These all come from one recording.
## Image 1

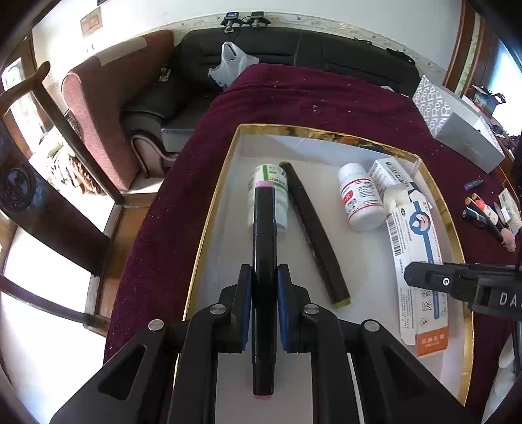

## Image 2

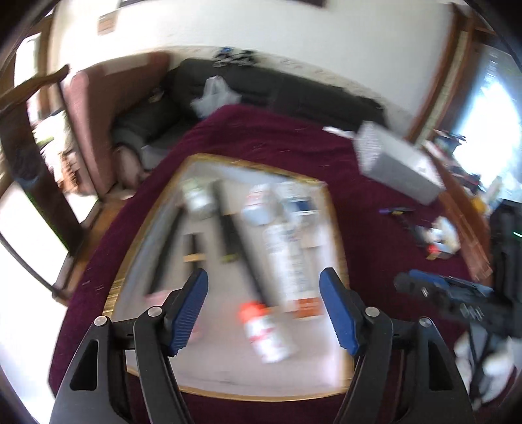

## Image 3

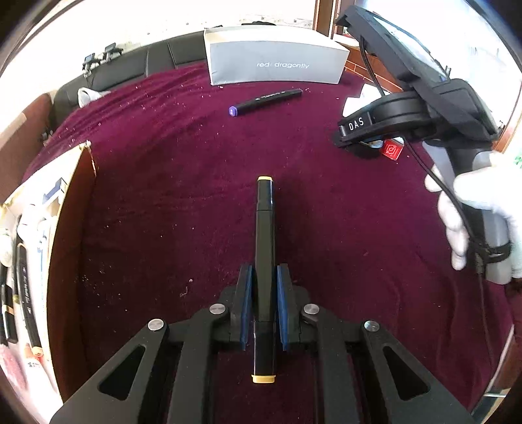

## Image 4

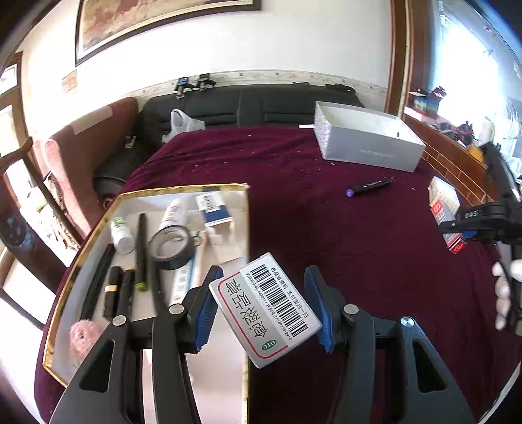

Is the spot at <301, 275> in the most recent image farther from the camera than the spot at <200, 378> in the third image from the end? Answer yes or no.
Yes

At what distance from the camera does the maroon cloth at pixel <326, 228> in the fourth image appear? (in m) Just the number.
0.289

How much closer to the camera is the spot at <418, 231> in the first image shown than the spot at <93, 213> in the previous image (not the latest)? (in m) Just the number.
0.024

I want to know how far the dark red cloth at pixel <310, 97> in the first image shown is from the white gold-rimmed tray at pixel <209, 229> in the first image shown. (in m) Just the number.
0.326

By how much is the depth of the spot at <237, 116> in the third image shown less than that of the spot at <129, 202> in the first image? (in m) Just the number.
0.265

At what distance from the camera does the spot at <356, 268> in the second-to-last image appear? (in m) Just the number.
0.132

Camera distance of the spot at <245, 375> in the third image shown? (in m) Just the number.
0.091

